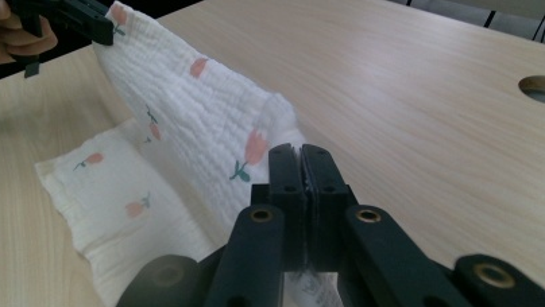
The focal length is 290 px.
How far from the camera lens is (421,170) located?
0.247 m

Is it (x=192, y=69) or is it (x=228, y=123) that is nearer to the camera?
(x=228, y=123)

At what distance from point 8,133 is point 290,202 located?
43.8cm

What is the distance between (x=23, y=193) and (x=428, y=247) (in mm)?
364

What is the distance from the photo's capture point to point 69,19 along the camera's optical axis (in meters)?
0.241

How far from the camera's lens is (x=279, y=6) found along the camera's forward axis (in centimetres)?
51.6

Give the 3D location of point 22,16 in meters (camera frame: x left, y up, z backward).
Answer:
(0.212, 0.116, -0.244)

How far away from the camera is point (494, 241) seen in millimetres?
201

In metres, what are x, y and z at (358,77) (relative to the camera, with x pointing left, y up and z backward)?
(-0.101, 0.090, -0.345)

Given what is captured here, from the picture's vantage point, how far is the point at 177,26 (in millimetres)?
515

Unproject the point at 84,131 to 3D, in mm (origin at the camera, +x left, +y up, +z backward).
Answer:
(222, 26, -341)

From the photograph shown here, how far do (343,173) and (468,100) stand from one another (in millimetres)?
161

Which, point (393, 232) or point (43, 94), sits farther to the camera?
point (43, 94)

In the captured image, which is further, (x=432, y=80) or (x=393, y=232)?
(x=432, y=80)

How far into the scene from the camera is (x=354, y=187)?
0.243 meters

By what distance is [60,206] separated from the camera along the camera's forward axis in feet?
0.878

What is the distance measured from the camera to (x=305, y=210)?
0.263ft

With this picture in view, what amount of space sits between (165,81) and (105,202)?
5.43 inches

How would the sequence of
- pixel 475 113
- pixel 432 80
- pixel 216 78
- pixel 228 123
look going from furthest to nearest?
pixel 432 80
pixel 475 113
pixel 216 78
pixel 228 123

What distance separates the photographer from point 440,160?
25.1 centimetres

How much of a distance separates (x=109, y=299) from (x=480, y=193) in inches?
11.22

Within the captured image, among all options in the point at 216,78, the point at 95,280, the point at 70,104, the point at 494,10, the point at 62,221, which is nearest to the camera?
the point at 216,78

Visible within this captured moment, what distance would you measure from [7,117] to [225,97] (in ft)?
1.295
